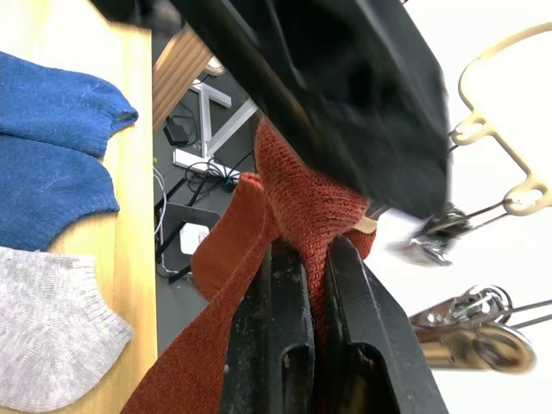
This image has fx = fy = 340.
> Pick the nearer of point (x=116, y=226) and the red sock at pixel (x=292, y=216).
The red sock at pixel (x=292, y=216).
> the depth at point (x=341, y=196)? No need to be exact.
3 inches.
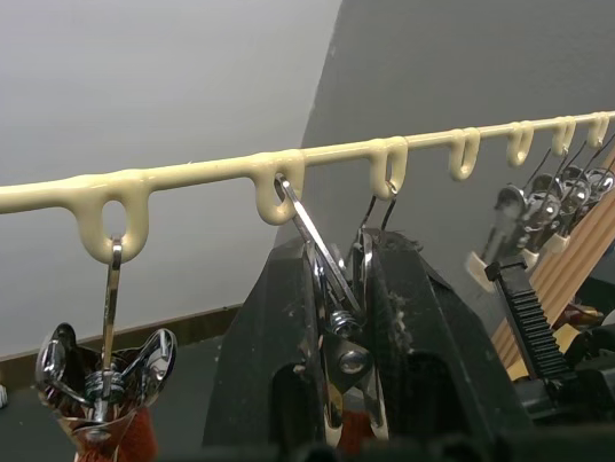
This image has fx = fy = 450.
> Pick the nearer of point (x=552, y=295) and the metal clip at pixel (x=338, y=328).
The metal clip at pixel (x=338, y=328).
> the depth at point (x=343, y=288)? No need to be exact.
4 inches.
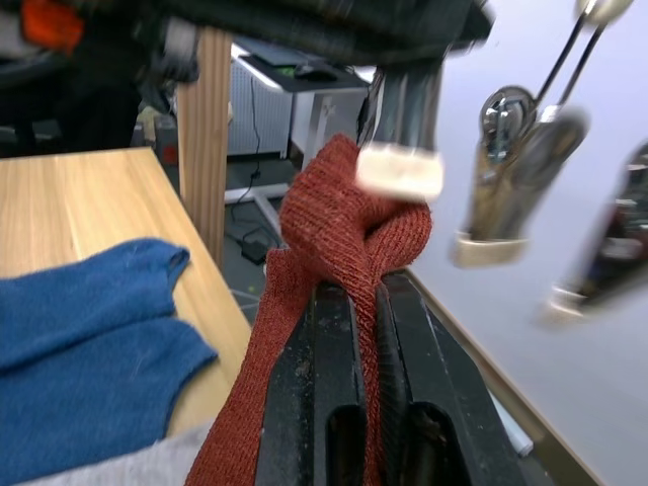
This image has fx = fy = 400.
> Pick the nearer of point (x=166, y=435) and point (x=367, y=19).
Point (x=367, y=19).
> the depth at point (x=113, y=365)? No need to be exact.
10 inches.
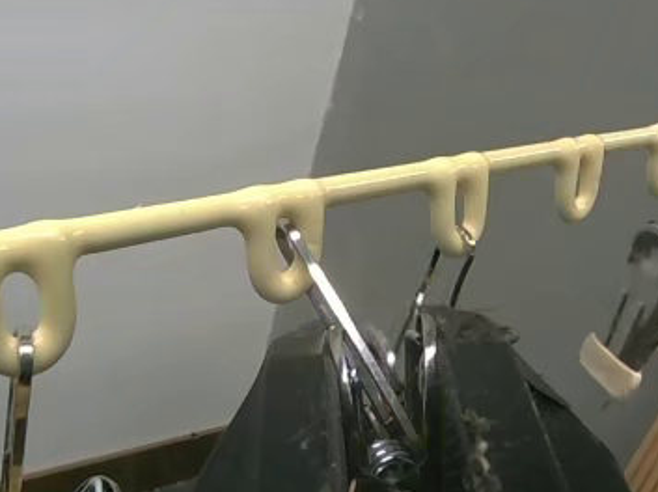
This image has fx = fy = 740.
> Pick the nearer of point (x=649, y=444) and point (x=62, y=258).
Point (x=62, y=258).
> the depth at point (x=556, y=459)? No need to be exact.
3 inches.
